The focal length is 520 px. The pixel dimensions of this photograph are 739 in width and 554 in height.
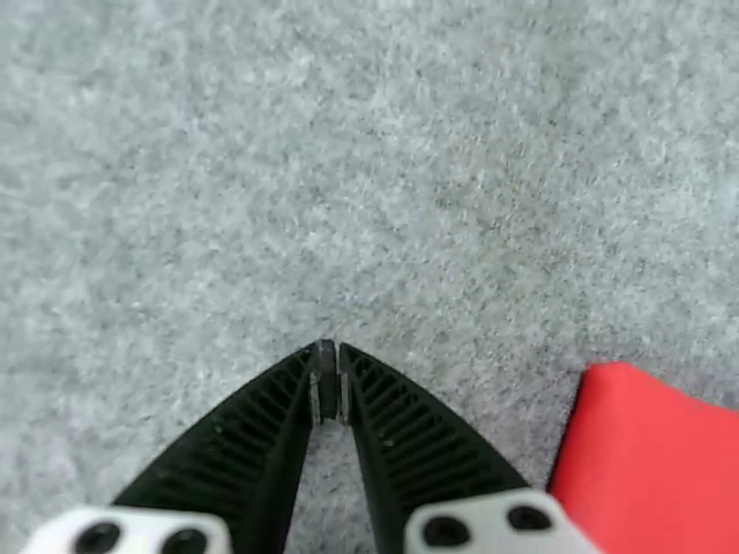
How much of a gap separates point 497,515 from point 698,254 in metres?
0.126

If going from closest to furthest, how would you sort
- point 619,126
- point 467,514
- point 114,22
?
point 467,514
point 114,22
point 619,126

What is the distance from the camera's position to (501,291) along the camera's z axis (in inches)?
5.61

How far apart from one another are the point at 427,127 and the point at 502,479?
0.282ft

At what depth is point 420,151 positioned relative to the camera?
133mm

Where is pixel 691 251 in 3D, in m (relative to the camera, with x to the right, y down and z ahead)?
(0.100, -0.006, 0.158)

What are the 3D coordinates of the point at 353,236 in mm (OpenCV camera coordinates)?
(-1, -9, 131)

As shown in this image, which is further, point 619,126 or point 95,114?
point 619,126

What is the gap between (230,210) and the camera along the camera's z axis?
0.124 metres

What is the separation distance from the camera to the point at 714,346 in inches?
6.39

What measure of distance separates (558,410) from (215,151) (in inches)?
4.59

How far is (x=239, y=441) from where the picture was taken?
0.093 m

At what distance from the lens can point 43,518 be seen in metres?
0.119

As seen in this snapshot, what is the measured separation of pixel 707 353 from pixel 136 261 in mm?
165

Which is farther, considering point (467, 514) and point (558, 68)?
point (558, 68)

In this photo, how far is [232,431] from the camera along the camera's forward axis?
3.70 inches

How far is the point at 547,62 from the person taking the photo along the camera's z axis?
140mm

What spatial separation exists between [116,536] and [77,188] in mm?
76

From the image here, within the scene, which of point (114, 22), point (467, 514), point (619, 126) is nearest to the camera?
point (467, 514)

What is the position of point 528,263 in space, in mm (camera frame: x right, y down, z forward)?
(47, -2, 144)

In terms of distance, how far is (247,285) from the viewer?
126 millimetres

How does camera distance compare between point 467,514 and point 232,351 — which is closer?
point 467,514

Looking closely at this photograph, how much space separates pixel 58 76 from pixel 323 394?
9.0 cm
